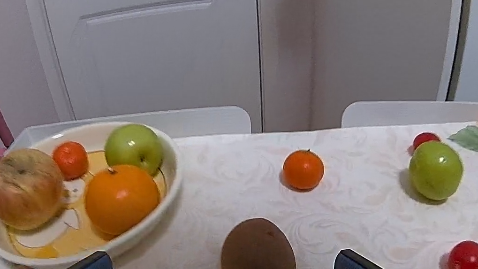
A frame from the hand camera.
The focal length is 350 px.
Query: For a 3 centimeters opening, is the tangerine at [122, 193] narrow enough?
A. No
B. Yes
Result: A.
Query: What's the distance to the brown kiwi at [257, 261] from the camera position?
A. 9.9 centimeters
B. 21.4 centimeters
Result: B.
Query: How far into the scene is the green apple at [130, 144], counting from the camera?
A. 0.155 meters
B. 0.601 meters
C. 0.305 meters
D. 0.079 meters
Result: C.
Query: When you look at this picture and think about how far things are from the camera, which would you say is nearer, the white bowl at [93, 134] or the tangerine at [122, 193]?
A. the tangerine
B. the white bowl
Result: A.
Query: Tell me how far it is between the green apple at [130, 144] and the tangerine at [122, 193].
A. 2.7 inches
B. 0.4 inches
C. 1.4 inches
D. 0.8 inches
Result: A.
